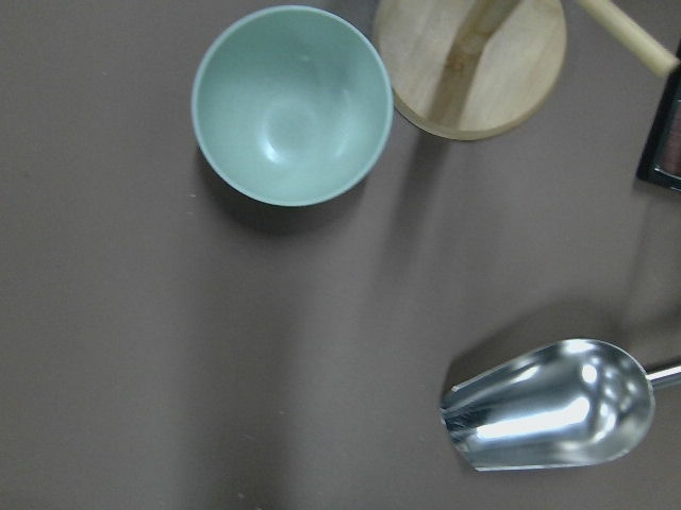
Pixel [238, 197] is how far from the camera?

around 38.8 centimetres

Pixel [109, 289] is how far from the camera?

around 38.9 centimetres

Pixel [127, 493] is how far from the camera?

around 39.5 centimetres

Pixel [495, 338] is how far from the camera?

around 39.3 centimetres

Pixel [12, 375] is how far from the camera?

around 39.1 centimetres

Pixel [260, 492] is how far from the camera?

around 39.6 centimetres

